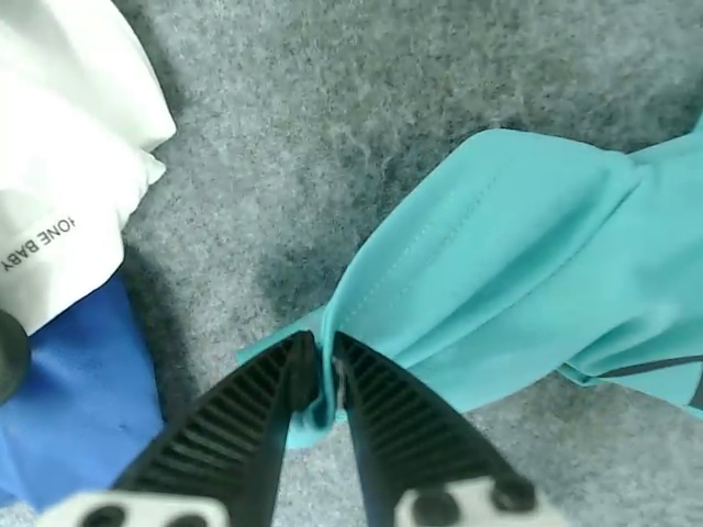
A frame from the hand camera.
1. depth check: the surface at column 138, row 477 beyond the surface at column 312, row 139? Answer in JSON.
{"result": false}
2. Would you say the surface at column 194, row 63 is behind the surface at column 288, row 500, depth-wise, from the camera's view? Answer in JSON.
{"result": false}
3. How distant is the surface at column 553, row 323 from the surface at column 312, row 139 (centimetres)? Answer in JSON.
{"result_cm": 10.1}
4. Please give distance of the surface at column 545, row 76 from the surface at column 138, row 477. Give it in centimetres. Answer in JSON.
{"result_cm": 15.6}
